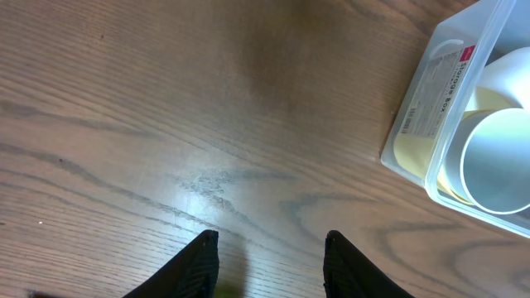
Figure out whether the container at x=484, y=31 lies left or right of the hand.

right

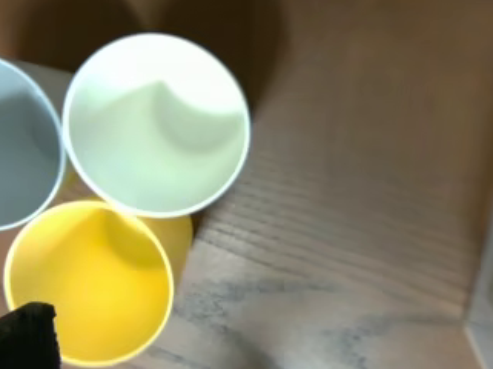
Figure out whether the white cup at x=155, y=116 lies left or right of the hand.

left

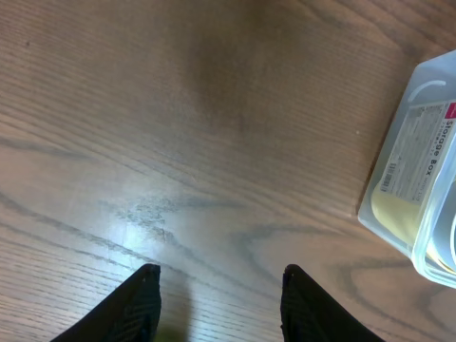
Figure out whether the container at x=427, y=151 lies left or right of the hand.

right

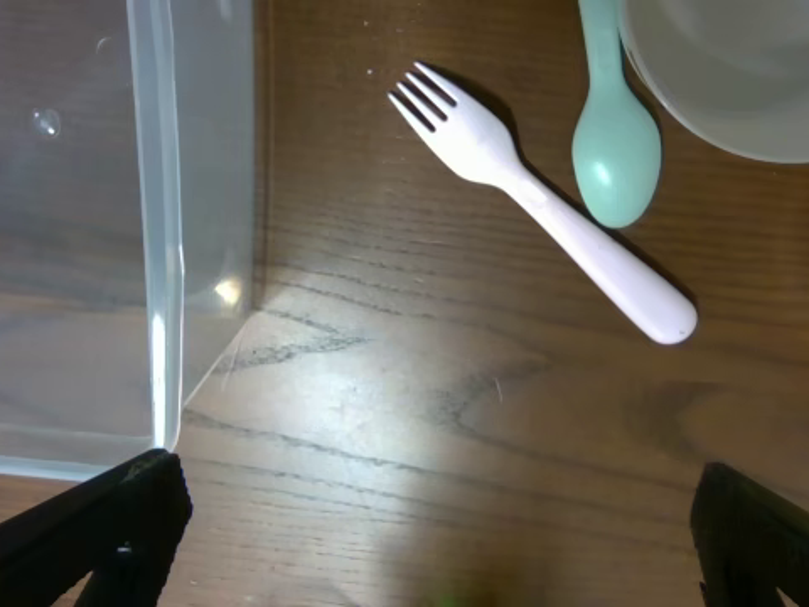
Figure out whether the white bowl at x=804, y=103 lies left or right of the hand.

right

